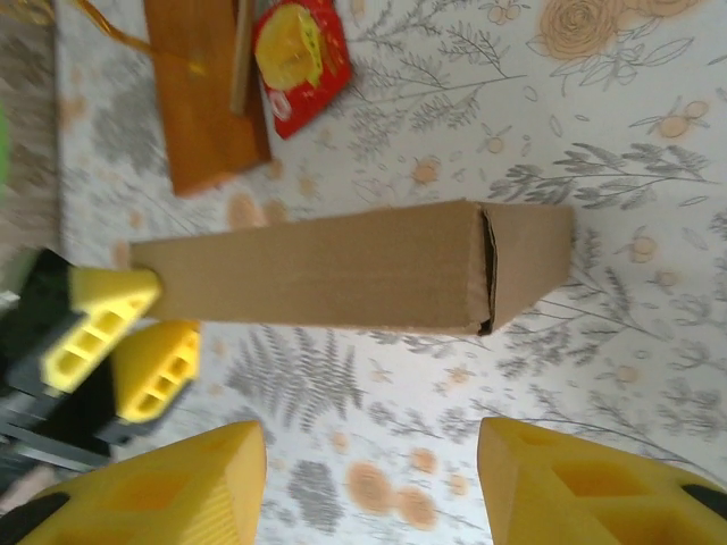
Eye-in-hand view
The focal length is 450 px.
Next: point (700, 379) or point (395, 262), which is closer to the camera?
point (395, 262)
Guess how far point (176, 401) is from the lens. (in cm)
24.8cm
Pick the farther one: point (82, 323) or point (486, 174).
point (486, 174)
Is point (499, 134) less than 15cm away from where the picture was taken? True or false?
false
